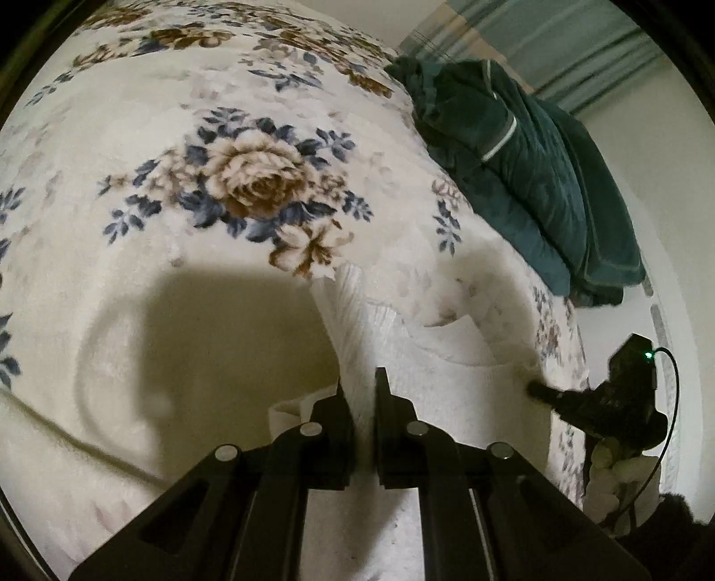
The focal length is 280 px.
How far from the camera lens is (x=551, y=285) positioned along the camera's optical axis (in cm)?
56.4

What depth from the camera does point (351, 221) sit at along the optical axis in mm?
263

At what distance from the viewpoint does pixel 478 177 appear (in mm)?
411

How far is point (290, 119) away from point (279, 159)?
0.242ft

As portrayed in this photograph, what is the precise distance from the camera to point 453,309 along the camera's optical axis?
30.5 centimetres

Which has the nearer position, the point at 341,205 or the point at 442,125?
the point at 341,205

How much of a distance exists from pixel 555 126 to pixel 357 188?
66.0 centimetres

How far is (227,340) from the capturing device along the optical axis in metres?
0.162

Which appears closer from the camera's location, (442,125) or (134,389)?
(134,389)

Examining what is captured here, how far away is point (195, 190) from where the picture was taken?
17.7 centimetres

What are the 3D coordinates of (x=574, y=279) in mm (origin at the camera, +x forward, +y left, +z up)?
(558, -560, 59)

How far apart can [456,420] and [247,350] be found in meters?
0.166

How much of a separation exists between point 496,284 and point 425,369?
25.6 centimetres

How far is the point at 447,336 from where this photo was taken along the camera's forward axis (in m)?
0.251

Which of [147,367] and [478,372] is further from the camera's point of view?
[478,372]

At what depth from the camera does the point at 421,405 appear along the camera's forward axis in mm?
181

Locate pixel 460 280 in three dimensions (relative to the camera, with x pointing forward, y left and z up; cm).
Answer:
(33.1, -12.7, 2.6)
